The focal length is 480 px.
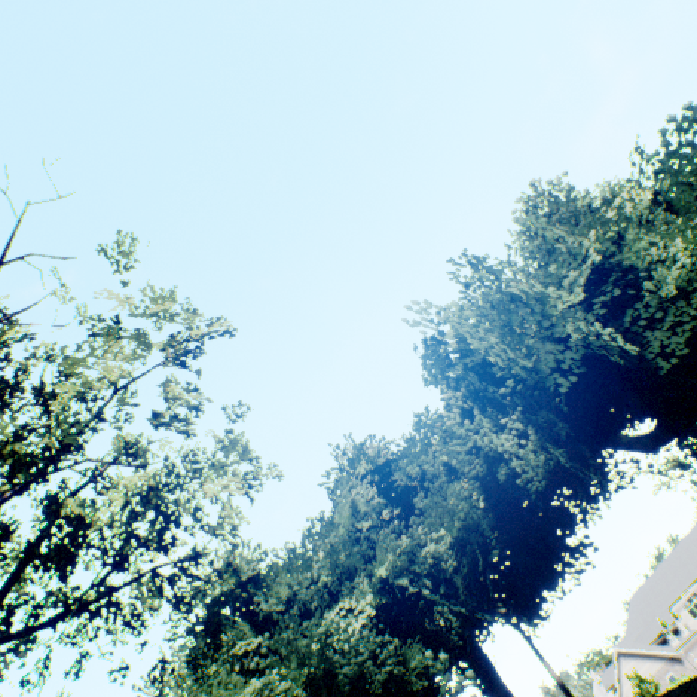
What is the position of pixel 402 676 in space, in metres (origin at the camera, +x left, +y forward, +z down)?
(-3.11, 26.22, 18.22)

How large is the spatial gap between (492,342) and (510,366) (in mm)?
1543

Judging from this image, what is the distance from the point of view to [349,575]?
33534 millimetres

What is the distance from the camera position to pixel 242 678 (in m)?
29.2

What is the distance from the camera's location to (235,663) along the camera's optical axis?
103 feet

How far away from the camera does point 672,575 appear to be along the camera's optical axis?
6214 centimetres

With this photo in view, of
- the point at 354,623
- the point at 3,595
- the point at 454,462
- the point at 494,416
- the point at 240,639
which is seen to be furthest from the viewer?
the point at 240,639

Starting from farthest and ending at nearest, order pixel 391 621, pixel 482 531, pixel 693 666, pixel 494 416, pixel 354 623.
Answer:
pixel 693 666 → pixel 482 531 → pixel 391 621 → pixel 354 623 → pixel 494 416

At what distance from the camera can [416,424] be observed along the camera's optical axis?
51.7 meters

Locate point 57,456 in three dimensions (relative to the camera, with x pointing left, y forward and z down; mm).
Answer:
(7806, 13435, 2937)

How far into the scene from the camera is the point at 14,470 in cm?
1323

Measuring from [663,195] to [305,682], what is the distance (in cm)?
2870

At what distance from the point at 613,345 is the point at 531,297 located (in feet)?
13.8

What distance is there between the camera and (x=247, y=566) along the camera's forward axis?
33.3 m

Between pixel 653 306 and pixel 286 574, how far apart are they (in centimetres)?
2894

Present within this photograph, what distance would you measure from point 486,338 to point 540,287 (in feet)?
12.8

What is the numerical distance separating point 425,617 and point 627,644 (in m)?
41.1

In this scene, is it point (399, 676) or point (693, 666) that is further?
point (693, 666)

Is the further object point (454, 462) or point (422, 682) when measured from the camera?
point (422, 682)

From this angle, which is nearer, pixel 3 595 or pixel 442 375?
pixel 3 595

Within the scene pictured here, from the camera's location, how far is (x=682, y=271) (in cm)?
1730

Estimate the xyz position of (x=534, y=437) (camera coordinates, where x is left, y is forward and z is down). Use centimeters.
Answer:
(-926, 2285, 438)

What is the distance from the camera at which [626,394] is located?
763 inches
